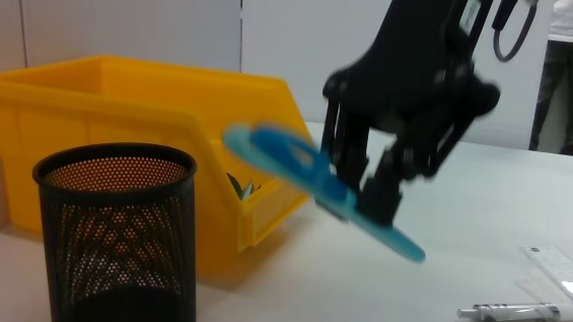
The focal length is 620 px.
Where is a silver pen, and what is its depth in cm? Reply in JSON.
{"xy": [538, 313], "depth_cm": 39.4}
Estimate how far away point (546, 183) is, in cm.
66.2
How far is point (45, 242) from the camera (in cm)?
32.1
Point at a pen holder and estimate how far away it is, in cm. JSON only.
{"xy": [117, 200], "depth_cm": 29.5}
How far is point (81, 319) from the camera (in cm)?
31.9
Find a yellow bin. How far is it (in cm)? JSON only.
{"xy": [53, 109], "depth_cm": 42.4}
